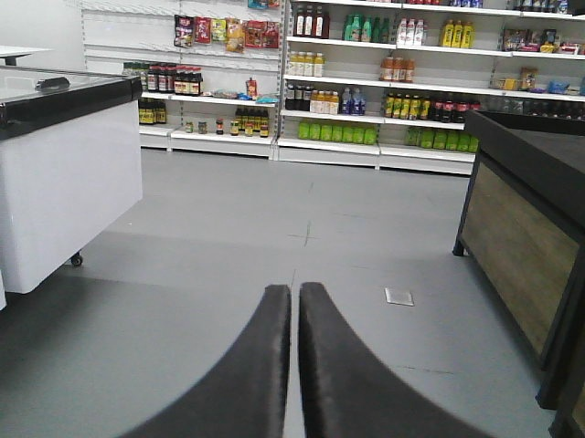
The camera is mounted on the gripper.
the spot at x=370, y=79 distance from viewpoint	4.02 m.
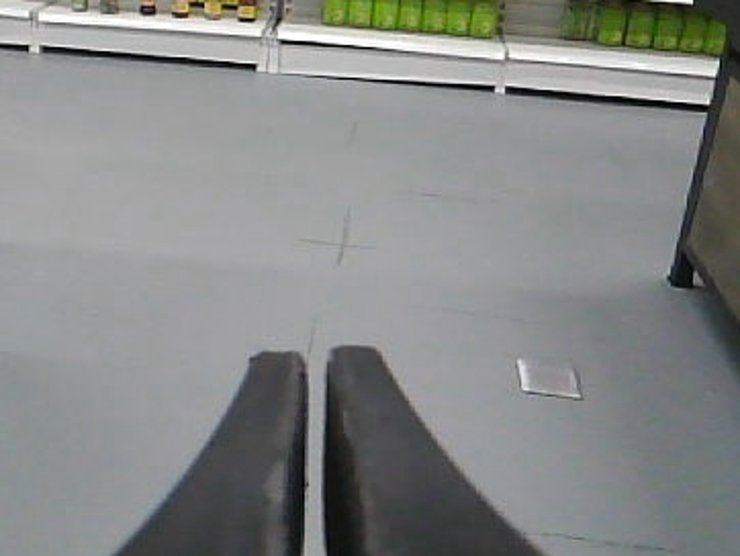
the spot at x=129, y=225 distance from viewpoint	2.47 m.
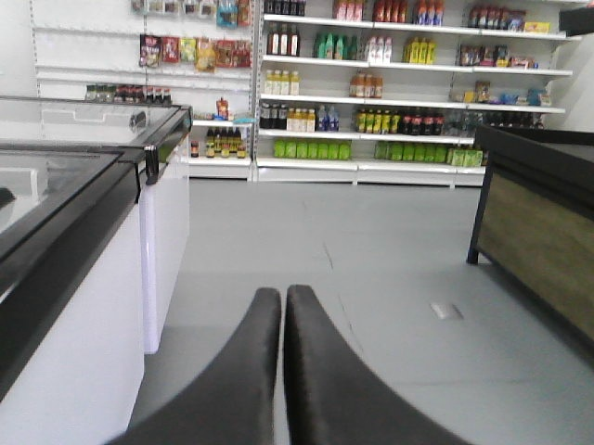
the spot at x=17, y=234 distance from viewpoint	0.49 m.
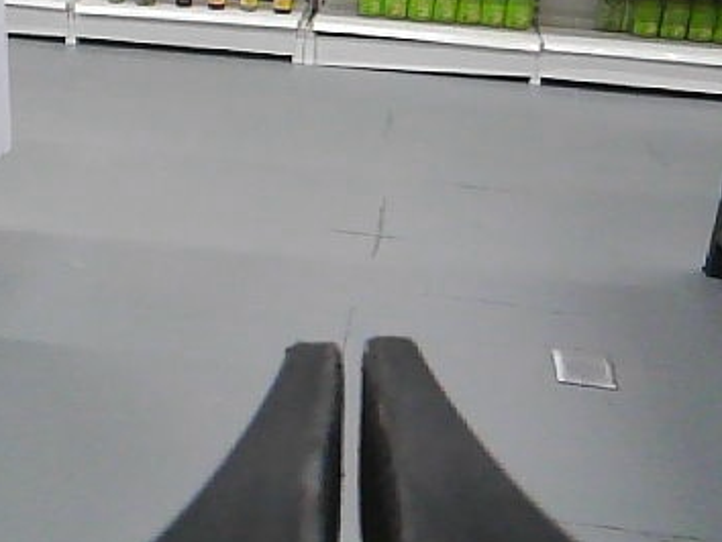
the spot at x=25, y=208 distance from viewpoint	2.48 m.
